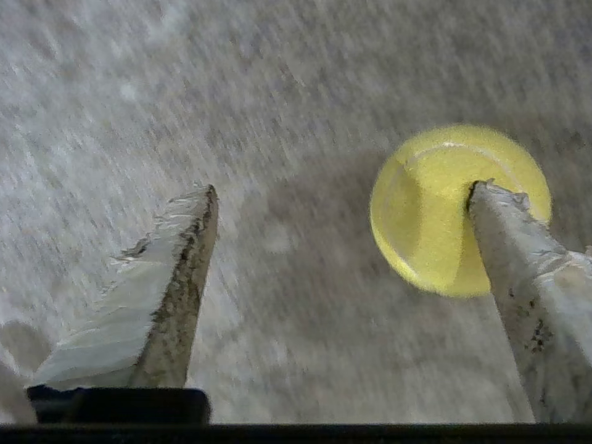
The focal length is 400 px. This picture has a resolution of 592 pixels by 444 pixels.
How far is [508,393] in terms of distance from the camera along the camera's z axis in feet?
0.67

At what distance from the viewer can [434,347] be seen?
0.699 feet

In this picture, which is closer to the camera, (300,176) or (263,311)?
(300,176)

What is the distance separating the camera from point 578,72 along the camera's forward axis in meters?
0.15

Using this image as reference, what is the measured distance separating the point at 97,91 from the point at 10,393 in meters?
0.36

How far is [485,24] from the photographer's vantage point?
15.5 centimetres

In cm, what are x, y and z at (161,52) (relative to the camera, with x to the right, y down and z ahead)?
(-7.2, -9.1, 21.4)

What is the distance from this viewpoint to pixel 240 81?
0.20m

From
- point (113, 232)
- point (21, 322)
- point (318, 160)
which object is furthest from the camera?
point (21, 322)

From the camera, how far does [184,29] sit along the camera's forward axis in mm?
205

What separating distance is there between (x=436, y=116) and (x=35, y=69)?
0.799 ft

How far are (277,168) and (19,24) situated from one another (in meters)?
0.18

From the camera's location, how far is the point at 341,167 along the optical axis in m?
0.20

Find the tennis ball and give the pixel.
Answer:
(438,210)

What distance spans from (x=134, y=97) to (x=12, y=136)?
0.12 meters

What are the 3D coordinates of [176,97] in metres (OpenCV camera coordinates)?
(-0.065, -0.069, 0.220)

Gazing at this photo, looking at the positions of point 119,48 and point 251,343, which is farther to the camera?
point 251,343

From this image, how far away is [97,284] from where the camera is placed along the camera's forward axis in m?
0.30
